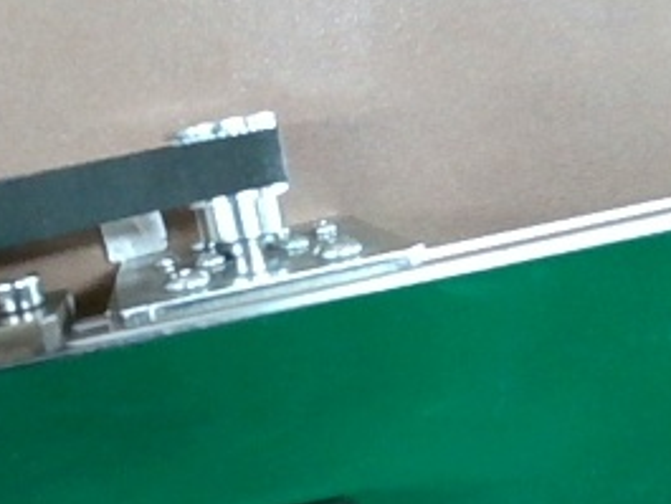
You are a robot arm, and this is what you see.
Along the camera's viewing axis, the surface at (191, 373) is 144 mm out.
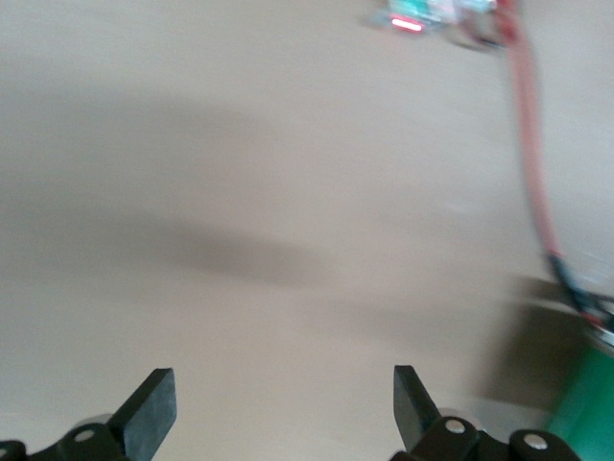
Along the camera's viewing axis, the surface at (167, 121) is 240 mm out.
